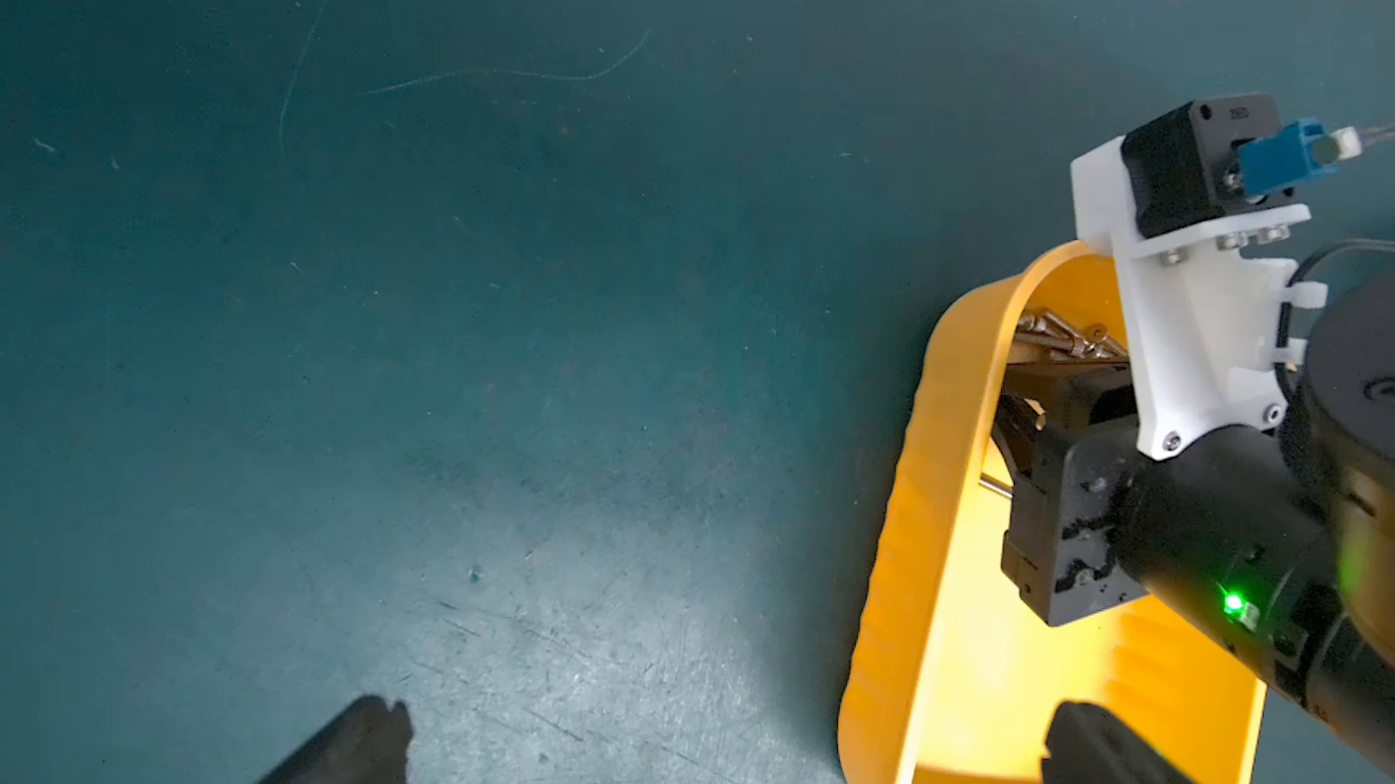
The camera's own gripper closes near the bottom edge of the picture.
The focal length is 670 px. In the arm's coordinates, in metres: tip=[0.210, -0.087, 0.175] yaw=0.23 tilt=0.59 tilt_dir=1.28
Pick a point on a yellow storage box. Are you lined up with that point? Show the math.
Yellow storage box: at (967, 674)
Spot straight below the gripper: (591, 526)
Offset right in the picture ≈ 0.164 m
Offset up in the picture ≈ -0.071 m
Picture right, in the arm's axes = (cos(yaw), sin(yaw)) = (cos(0.23), sin(0.23)) = (0.974, 0.228)
Picture up, in the arm's axes = (-sin(yaw), cos(yaw)) = (-0.228, 0.974)
Move = offset right × picture right + offset up × picture up = 0.164 × (0.974, 0.228) + (-0.071) × (-0.228, 0.974) = (0.176, -0.032) m
New position = tip + move = (0.210, -0.087) + (0.176, -0.032) = (0.386, -0.119) m
Length of the move = √(0.176² + (-0.032)²) = 0.179 m
Lined up (within 0.02 m)? 0.179 ≥ 0.02, so no
